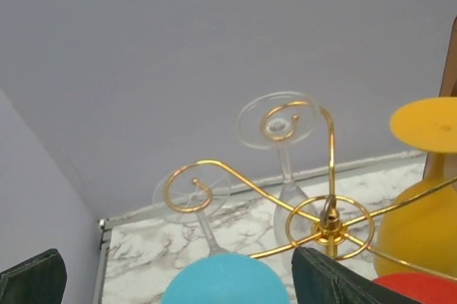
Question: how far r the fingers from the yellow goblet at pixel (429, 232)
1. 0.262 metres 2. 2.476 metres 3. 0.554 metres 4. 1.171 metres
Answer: 1

